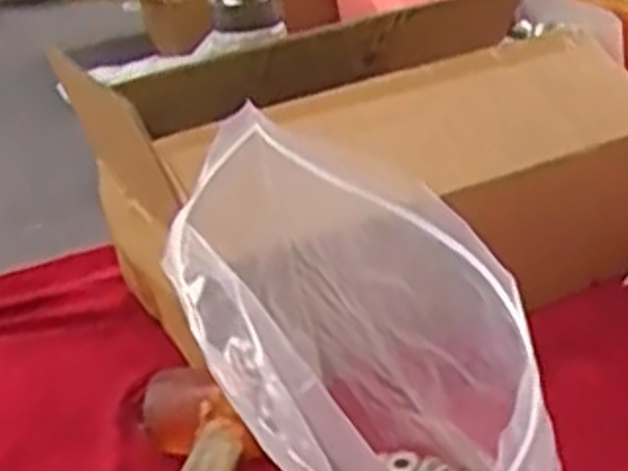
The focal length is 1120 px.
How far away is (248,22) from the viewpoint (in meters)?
1.039

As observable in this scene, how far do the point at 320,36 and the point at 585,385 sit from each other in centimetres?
33.7

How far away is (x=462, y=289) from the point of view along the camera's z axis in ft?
1.448

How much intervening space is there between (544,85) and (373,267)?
369 millimetres

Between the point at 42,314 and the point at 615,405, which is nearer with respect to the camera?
the point at 615,405

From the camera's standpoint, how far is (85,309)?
94.2 centimetres

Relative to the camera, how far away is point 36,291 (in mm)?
951

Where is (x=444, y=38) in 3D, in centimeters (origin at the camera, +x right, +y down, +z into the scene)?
(10.8, -16.3, 91.9)

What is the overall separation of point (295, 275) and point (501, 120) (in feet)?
0.893

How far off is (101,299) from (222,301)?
1.655 ft

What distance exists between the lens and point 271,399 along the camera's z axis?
0.460 m

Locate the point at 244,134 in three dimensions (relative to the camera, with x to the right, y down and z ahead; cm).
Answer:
(-2.9, -4.3, 47.5)

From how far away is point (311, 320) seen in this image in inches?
23.81

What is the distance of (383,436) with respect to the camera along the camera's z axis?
680mm

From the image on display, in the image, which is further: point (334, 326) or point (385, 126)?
point (385, 126)

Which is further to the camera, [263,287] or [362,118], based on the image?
[362,118]

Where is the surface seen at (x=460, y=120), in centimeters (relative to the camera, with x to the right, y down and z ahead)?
(10.2, -8.0, 77.4)

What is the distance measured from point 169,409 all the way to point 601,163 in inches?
13.15

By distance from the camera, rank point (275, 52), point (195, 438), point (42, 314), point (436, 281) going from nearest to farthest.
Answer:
1. point (436, 281)
2. point (195, 438)
3. point (275, 52)
4. point (42, 314)

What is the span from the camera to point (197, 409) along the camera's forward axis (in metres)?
0.676

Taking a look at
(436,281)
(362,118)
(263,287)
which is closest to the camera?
(436,281)

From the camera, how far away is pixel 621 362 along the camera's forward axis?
0.709 meters

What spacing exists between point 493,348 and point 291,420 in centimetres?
8.9
